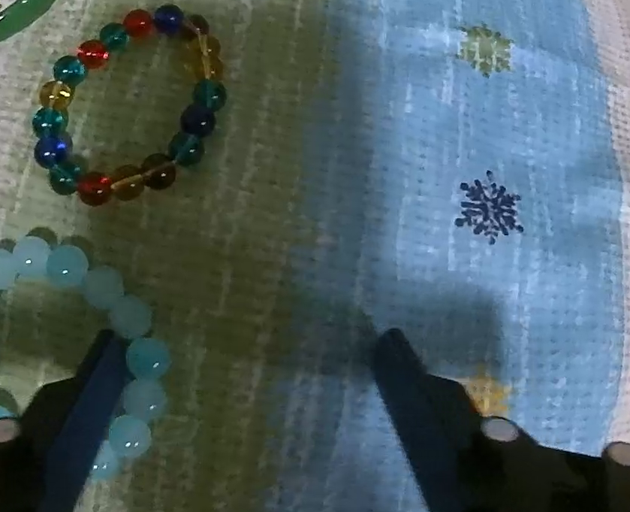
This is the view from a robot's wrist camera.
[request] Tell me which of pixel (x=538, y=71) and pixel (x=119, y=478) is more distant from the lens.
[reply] pixel (x=538, y=71)
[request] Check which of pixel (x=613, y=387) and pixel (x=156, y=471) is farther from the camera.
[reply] pixel (x=613, y=387)
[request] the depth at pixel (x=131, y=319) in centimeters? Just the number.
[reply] 11.4
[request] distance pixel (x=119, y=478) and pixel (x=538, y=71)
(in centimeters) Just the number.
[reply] 19.1
